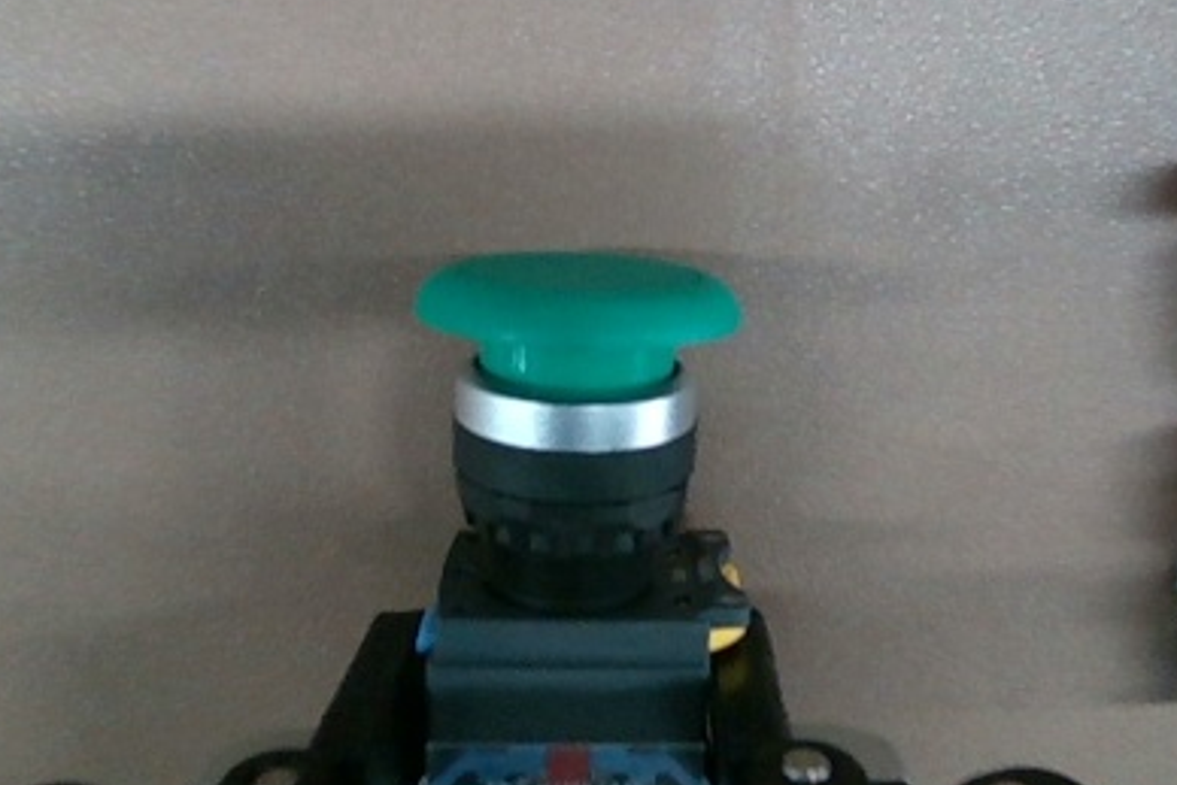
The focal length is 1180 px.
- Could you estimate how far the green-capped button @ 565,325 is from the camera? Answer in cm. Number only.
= 13
